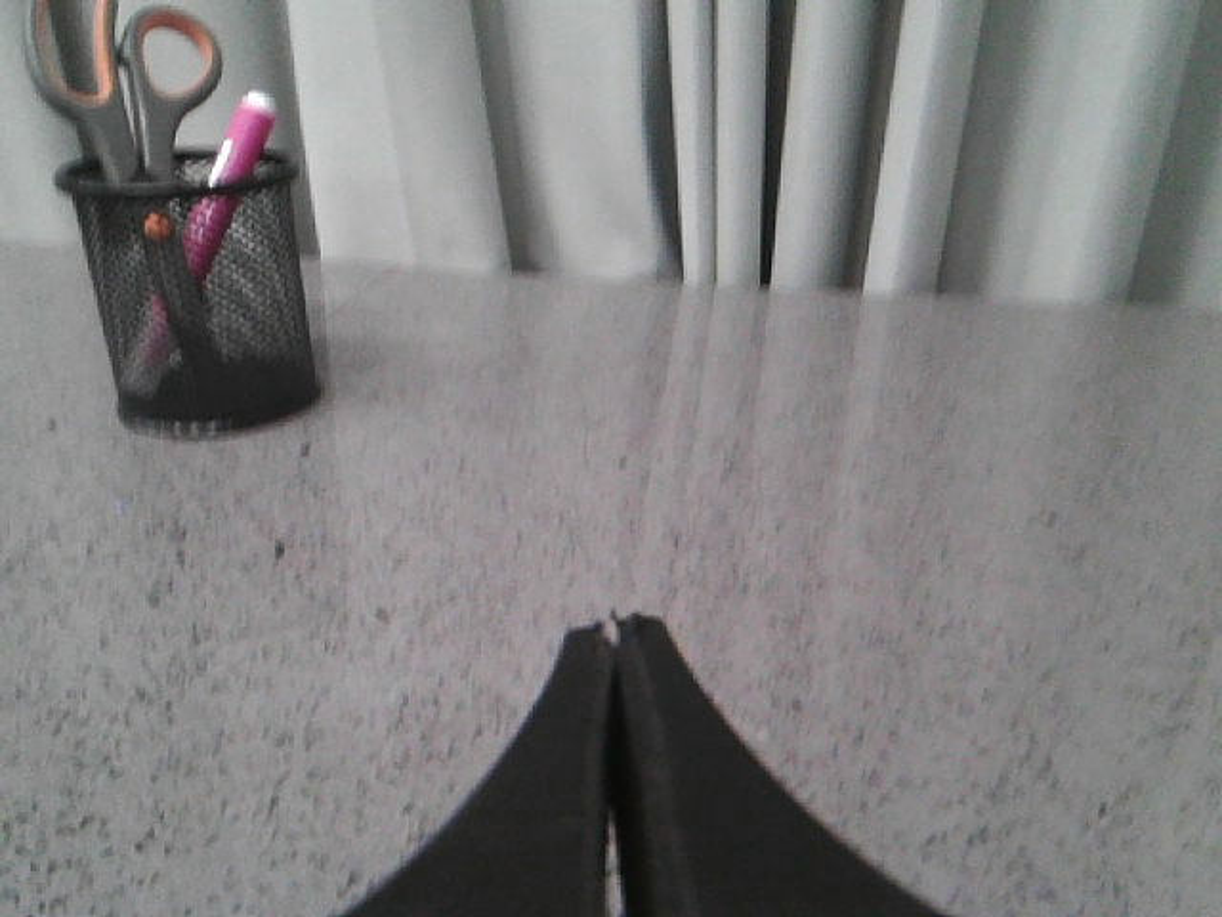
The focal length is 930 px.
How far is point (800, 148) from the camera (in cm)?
58.3
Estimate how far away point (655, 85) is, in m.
0.59
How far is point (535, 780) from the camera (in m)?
0.08
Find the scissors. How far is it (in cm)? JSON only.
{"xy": [128, 151], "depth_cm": 38.9}
